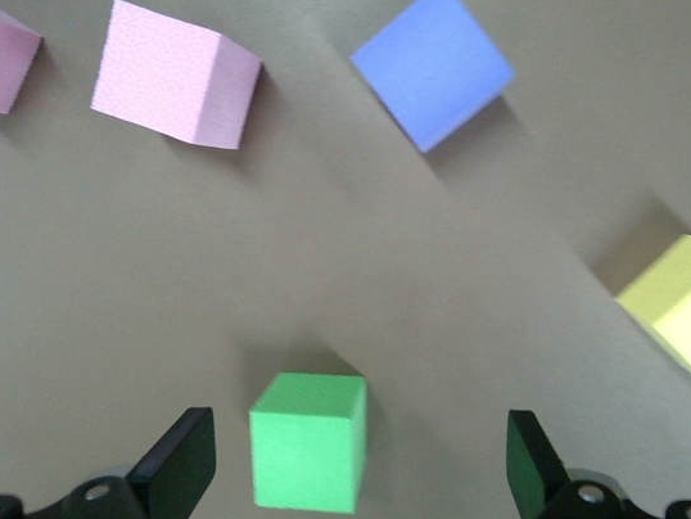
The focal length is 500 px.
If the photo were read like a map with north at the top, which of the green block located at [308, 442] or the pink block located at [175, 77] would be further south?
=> the green block
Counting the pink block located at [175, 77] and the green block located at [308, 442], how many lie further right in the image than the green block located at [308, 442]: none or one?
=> none
